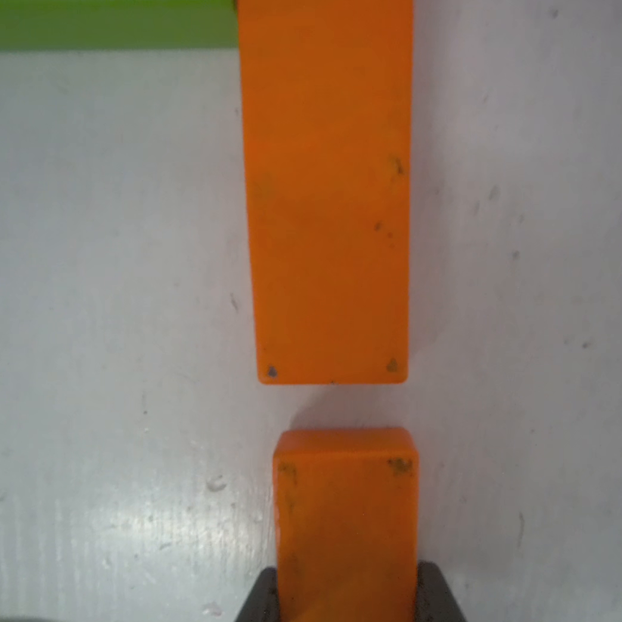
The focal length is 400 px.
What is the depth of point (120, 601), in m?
0.099
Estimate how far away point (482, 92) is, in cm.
7.9
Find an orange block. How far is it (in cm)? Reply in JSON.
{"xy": [325, 43], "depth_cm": 6.9}
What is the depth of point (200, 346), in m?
0.089
